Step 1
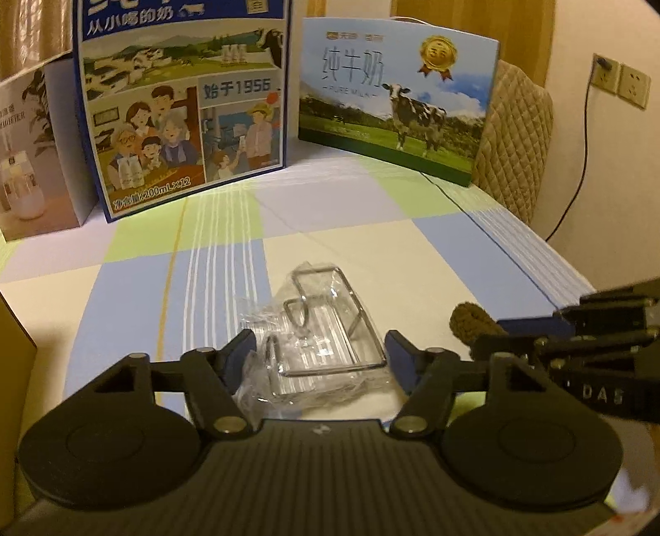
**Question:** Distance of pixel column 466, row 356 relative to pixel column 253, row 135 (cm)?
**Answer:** The distance is about 30.2 centimetres.

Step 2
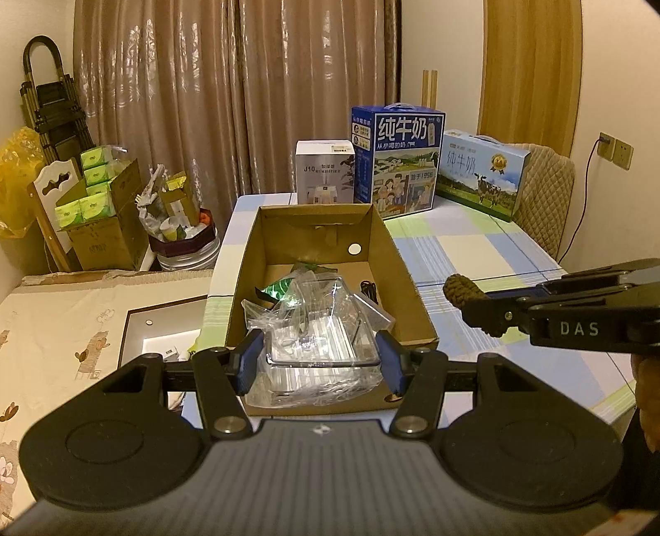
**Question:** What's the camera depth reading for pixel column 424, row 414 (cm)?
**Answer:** That's 6.5 centimetres.

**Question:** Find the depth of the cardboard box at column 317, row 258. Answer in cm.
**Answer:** I'd estimate 61.4 centimetres.

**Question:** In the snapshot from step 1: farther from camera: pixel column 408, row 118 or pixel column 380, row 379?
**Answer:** Pixel column 408, row 118 sits farther back.

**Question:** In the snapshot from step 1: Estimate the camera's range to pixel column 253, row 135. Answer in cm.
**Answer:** Approximately 31.7 centimetres.

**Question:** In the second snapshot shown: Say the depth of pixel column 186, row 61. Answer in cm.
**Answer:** Its depth is about 123.4 centimetres.

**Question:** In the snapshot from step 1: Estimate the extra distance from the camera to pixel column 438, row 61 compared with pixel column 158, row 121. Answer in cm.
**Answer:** Pixel column 438, row 61 is farther by 5.9 centimetres.

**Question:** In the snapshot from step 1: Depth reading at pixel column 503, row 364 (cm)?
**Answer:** That's 8.1 centimetres.

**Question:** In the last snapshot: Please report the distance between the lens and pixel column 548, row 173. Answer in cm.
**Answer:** That's 90.5 centimetres.

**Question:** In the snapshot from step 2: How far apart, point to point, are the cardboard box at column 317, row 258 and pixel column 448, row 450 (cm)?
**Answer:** Just about 56.9 centimetres.

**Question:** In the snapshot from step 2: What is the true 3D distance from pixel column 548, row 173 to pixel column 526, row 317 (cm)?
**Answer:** Approximately 111.6 centimetres.

